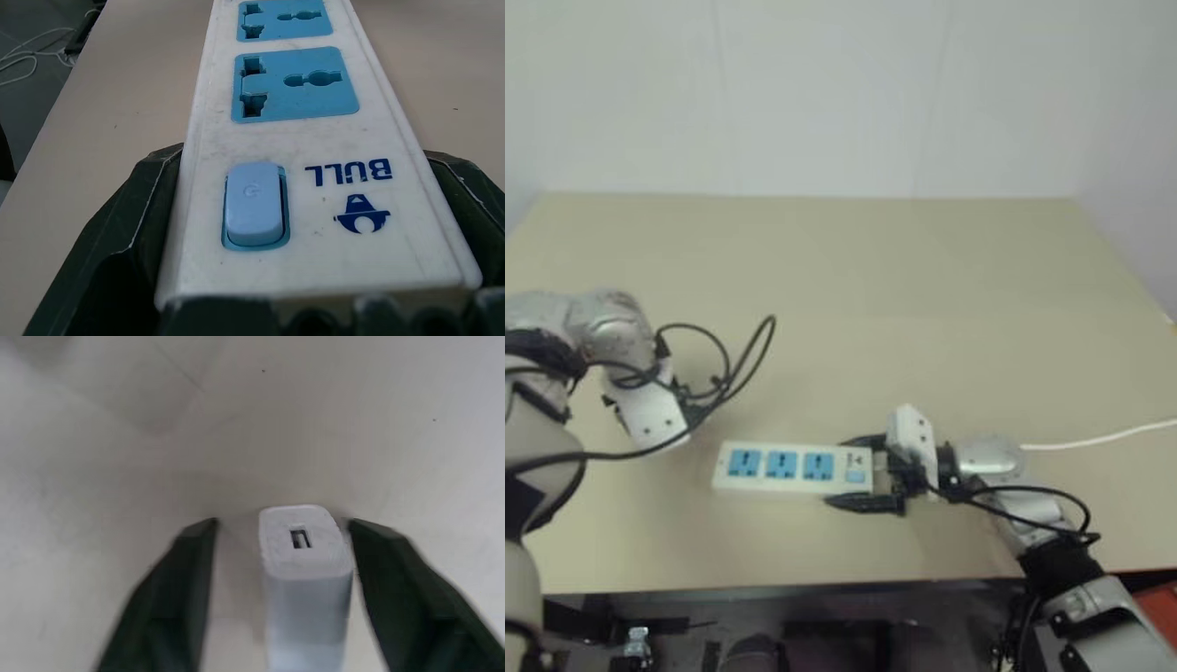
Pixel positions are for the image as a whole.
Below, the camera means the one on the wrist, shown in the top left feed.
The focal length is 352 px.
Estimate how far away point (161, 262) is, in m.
0.064
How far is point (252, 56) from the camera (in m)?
0.106
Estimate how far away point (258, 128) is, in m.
0.082
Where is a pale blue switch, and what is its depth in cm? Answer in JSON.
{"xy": [252, 204], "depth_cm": 6.4}
